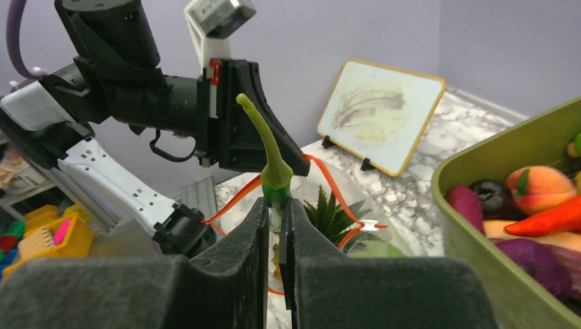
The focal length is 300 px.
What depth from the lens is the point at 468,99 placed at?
0.79 metres

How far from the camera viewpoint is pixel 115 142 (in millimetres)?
709

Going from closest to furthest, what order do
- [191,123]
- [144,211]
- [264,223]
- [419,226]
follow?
[264,223] < [191,123] < [144,211] < [419,226]

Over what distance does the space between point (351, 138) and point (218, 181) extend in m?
0.39

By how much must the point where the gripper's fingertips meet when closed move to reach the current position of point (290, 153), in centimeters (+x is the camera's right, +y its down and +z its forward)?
(0.5, -3.0, 13.5)

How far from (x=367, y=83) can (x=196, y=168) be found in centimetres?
49.9

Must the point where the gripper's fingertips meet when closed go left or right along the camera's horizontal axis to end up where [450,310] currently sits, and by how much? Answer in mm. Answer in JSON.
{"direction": "right", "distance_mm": 23}

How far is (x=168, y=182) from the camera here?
81.4cm

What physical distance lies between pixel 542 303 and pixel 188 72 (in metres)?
0.70

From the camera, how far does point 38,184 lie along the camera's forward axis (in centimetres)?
171.2

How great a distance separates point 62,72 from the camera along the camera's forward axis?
0.30m

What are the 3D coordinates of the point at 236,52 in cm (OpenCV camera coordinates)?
(-13.0, -26.3, 68.1)

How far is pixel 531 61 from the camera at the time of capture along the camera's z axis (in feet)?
2.01

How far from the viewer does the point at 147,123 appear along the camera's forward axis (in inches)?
11.57

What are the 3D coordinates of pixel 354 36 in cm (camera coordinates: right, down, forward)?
(15.7, -33.0, 75.1)

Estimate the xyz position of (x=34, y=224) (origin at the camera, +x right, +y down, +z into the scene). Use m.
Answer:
(-1.754, 0.393, 1.994)

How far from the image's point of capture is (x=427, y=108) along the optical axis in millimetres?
580

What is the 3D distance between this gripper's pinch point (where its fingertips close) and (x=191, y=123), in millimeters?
163

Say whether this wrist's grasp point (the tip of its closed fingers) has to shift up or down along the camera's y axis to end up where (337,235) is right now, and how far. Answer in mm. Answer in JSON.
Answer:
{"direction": "down", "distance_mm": 44}

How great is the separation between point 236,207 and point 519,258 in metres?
0.55

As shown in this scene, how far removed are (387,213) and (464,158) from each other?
0.663 feet

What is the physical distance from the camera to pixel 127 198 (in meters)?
0.50

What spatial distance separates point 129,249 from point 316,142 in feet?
1.79

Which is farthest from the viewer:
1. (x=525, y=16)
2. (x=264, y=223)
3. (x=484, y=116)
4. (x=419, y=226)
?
(x=484, y=116)

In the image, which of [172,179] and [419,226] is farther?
[172,179]

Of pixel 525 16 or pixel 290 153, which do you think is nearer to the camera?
pixel 290 153
